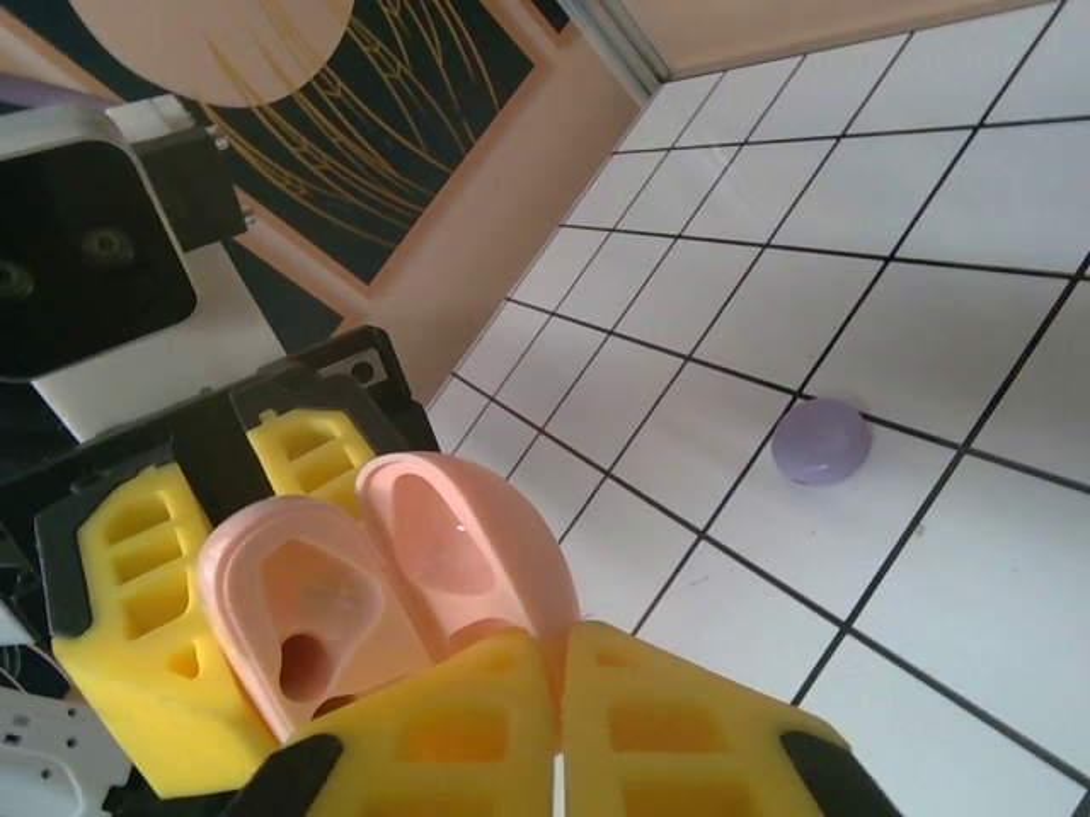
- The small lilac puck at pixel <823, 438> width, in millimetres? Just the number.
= 49
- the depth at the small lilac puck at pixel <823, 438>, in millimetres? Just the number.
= 348
